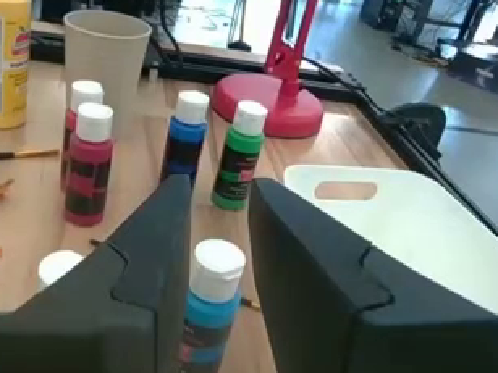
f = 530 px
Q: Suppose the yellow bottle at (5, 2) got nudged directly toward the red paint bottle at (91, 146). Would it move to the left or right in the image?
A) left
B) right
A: B) right
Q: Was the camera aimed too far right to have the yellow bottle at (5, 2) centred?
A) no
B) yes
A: B) yes
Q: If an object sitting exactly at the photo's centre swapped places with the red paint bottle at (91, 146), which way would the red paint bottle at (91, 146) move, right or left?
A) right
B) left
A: A) right
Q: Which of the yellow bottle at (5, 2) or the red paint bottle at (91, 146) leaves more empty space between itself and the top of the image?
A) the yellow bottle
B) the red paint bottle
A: B) the red paint bottle
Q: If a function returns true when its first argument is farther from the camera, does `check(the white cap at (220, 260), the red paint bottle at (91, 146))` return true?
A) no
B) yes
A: A) no
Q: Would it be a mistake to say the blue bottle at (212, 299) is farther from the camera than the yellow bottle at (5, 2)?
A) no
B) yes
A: B) yes
